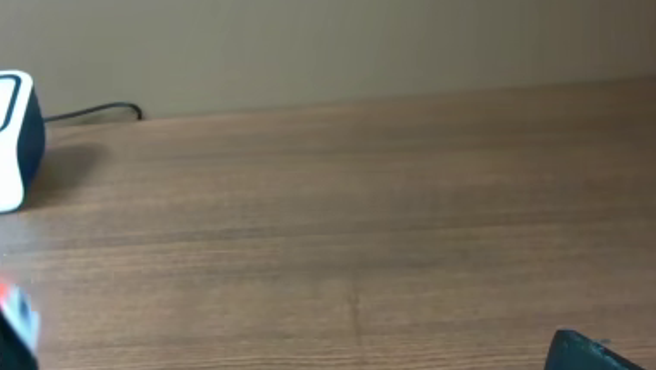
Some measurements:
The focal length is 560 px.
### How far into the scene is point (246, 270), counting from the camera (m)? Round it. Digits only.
0.39

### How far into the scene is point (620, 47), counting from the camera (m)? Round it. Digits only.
0.64

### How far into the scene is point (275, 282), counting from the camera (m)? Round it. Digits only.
0.38

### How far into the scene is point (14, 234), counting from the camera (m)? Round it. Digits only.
0.43

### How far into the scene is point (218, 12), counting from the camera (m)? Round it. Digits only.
0.56

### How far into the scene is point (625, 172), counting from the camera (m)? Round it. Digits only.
0.49

